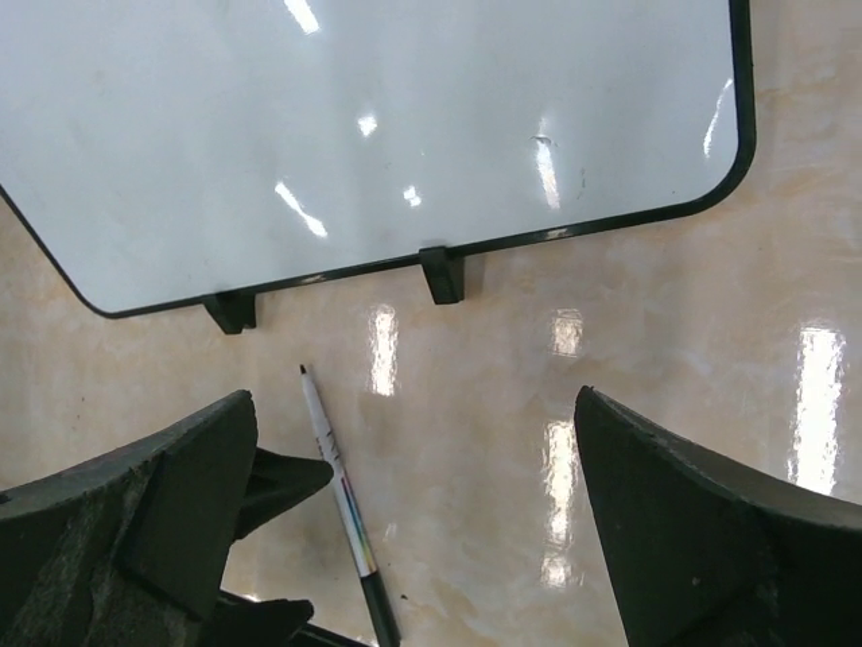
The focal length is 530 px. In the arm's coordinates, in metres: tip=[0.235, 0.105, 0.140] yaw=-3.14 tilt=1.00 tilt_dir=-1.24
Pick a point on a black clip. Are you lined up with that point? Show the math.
Black clip: at (445, 270)
Spot straight below the gripper: (535, 380)
Gap right in the image ~ -0.035 m
Gap up in the image ~ 0.052 m
Image right, in the arm's axes = (cos(yaw), sin(yaw)) = (cos(-3.14), sin(-3.14)) = (-1.000, -0.002)
Image up, in the arm's axes = (-sin(yaw), cos(yaw)) = (0.002, -1.000)
Move = gap right * image right + gap up * image up = -0.035 * (-1.000, -0.002) + 0.052 * (0.002, -1.000) = (0.035, -0.052) m
Goal = tip + move = (0.235, 0.105) + (0.035, -0.052) = (0.270, 0.053) m
Distance to move = sqrt(0.035**2 + (-0.052)**2) = 0.063 m
Lined up (within 0.02 m)? 0.063 >= 0.02, so no
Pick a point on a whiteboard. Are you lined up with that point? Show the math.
Whiteboard: at (198, 148)
Spot straight below the gripper: (535, 380)
Gap right in the image ~ -0.155 m
Gap up in the image ~ 0.116 m
Image right, in the arm's axes = (cos(yaw), sin(yaw)) = (cos(-3.14), sin(-3.14)) = (-1.000, -0.002)
Image up, in the arm's axes = (-sin(yaw), cos(yaw)) = (0.002, -1.000)
Move = gap right * image right + gap up * image up = -0.155 * (-1.000, -0.002) + 0.116 * (0.002, -1.000) = (0.155, -0.116) m
Goal = tip + move = (0.235, 0.105) + (0.155, -0.116) = (0.390, -0.011) m
Distance to move = sqrt(0.155**2 + (-0.116)**2) = 0.194 m
Lined up (within 0.02 m)? 0.194 >= 0.02, so no
